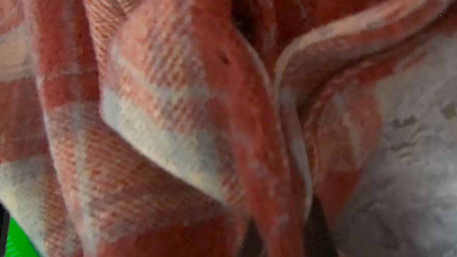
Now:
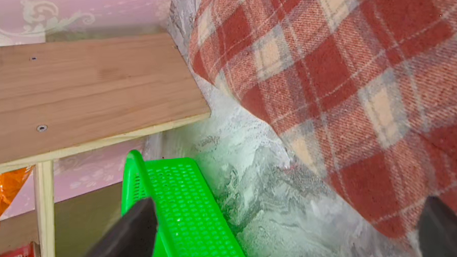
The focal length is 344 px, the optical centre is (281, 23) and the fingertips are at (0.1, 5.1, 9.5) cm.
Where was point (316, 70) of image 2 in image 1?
[58, 81]
